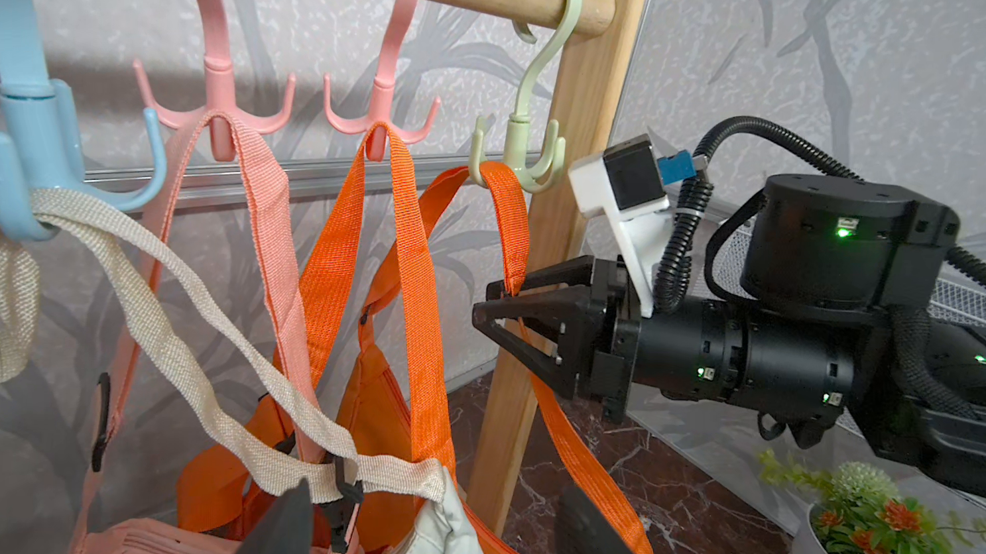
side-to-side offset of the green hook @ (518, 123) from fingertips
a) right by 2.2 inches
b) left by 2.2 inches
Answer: a)
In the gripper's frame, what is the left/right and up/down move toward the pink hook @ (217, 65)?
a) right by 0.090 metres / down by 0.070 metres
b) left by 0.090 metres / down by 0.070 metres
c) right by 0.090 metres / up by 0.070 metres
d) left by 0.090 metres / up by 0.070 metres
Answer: d)
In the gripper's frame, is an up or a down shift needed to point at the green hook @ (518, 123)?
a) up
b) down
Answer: a)
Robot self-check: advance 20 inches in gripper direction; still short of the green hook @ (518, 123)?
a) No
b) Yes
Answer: a)
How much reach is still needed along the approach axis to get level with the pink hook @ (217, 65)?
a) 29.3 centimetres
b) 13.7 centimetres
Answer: b)
